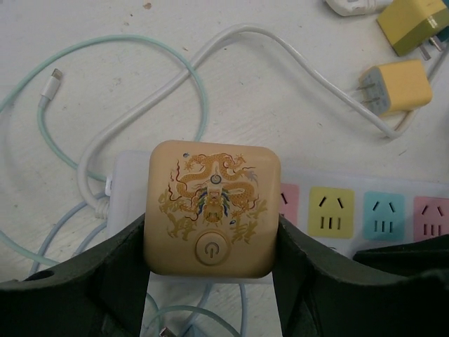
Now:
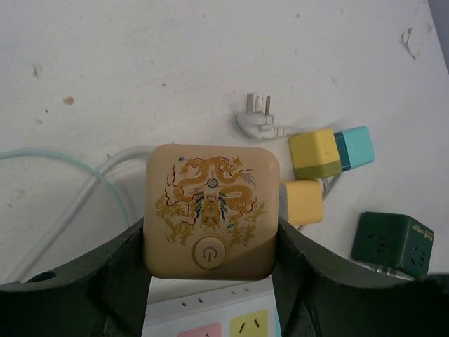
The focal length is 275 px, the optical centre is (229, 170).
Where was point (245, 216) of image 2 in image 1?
moved
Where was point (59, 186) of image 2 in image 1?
[148, 71]
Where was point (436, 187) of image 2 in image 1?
out of view
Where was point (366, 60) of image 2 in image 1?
out of view
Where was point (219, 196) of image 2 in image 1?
moved
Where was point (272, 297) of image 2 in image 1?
on the gripper
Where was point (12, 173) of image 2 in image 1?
[112, 62]
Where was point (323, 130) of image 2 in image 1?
out of view
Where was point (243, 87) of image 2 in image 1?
out of view
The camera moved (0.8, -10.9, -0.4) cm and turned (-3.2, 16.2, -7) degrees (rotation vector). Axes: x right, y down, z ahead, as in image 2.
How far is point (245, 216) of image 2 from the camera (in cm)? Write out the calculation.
Same point in image 1: it moved, so can't triangulate
Depth by eye ≈ 11.1 cm
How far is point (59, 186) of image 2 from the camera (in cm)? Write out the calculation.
Same point in image 1: (148, 71)
Lens distortion: small
Corrected for the turn = (148, 71) rotated by (3.2, -16.2, 7) degrees = (67, 23)
Disparity in y = 23 - 186 = -163 px
Pixels from centre = 23 - 170 = -147 px
Depth = (focal length * move down - pixels from centre * move ahead) / disparity = (275 * (-10.9) - (-147) * (-0.4)) / (-163) = (-2997.5 - 58.8) / (-163) = -3056.3 / (-163) = 18.8 cm
